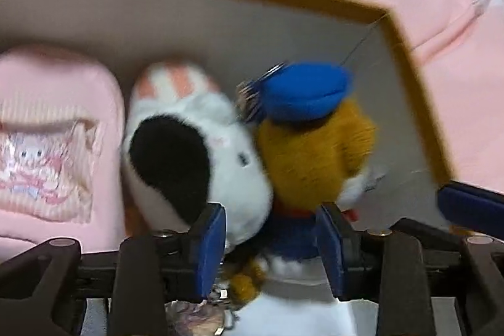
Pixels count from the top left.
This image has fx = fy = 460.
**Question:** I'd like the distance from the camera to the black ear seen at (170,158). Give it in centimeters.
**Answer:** approximately 19.5 centimeters

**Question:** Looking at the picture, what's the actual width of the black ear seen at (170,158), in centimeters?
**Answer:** approximately 4.3 centimeters

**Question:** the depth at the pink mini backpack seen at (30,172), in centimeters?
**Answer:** approximately 18.7 centimeters

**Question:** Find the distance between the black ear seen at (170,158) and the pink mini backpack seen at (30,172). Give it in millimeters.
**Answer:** approximately 67 millimeters

